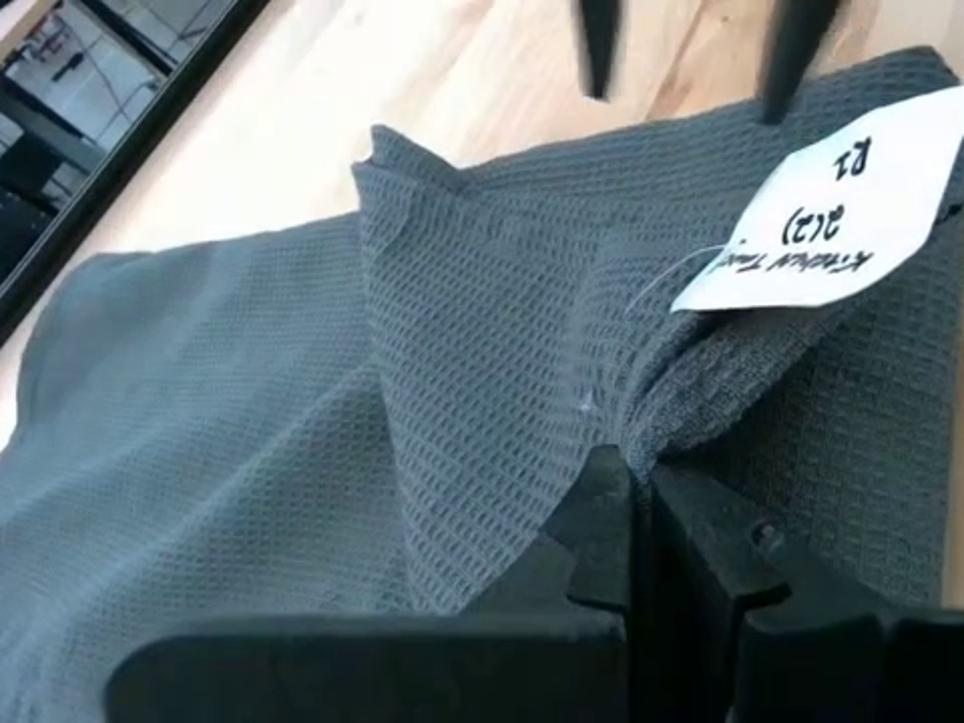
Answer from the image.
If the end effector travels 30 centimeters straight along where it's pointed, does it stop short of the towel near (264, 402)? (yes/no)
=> No
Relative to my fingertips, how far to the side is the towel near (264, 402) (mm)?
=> 130 millimeters to the left
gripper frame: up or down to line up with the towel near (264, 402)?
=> Down
